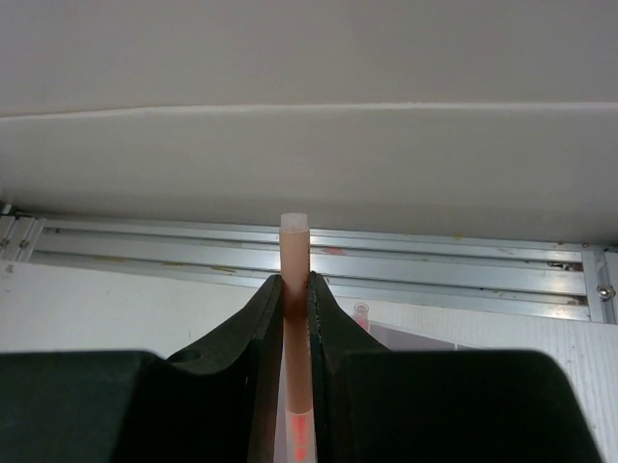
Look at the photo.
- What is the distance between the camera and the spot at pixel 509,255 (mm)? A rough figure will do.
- 347 mm
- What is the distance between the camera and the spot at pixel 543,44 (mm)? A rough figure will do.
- 175 mm
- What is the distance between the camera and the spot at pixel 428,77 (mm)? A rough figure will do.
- 203 mm
